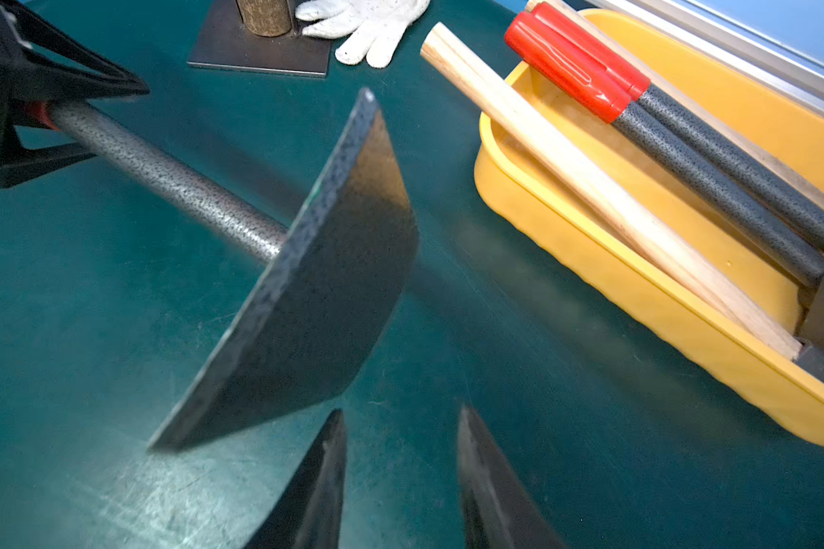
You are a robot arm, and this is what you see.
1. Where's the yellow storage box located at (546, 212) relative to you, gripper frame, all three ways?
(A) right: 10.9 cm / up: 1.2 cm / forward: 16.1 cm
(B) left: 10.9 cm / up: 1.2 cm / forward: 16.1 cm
(A)
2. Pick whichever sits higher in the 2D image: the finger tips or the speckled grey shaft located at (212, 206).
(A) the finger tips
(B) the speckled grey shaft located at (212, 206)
(B)
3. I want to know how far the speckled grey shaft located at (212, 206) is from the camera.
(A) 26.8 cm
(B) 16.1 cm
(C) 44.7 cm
(B)
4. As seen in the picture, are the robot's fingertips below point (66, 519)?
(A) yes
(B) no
(B)
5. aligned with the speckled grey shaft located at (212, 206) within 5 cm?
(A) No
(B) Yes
(A)
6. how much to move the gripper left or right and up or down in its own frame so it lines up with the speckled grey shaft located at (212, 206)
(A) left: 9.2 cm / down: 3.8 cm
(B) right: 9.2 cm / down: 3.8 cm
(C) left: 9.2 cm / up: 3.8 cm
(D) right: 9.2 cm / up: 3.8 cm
(C)
